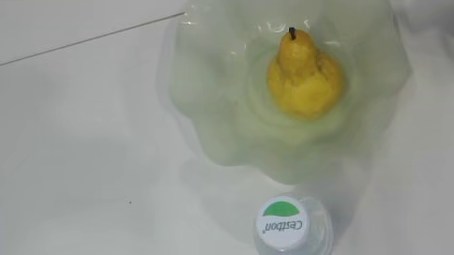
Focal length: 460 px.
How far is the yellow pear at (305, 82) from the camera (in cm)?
42.9
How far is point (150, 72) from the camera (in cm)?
49.7
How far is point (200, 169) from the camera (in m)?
0.468
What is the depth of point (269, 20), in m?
0.475
